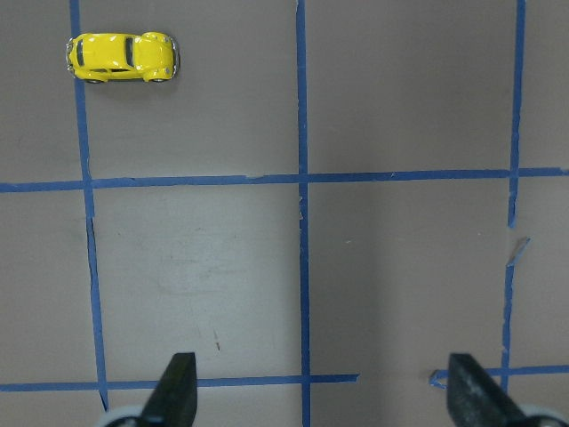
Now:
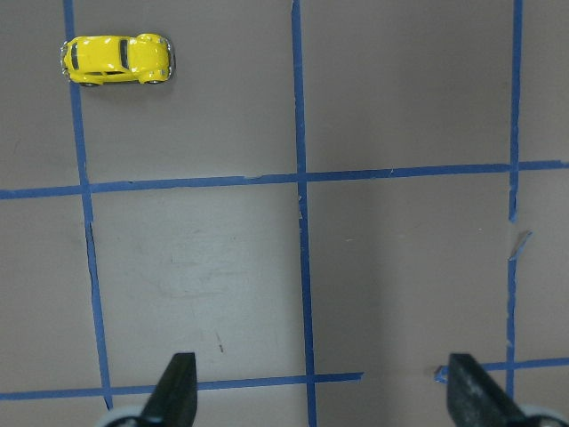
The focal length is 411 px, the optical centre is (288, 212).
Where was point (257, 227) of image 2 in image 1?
[258, 222]
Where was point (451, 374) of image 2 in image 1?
on the gripper
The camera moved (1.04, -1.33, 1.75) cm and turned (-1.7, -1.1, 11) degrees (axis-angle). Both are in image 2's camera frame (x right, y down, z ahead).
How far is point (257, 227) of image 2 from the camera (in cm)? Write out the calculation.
Match in image 1: (258, 222)
Lens distortion: small
Corrected for the turn = (258, 222) rotated by (1.7, 1.1, -11) degrees = (267, 215)
Disparity in y = 215 - 227 = -12 px
Pixels from centre = 215 - 212 = 3 px
Depth = (focal length * move down - pixels from centre * move ahead) / disparity = (411 * (-1.33) - 3 * 1.75) / (-12) = (-546.63 - 5.25) / (-12) = -551.88 / (-12) = 46.0 cm
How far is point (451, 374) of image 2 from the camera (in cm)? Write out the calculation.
Match in image 1: it moves with the camera, so can't triangulate
Estimated depth: about 14.3 cm
